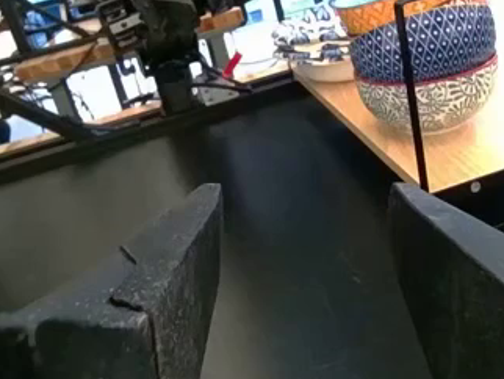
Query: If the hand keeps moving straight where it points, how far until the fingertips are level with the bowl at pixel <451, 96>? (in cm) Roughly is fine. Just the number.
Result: 30
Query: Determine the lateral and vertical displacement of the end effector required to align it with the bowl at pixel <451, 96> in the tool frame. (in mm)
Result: 137 to the right / 65 down
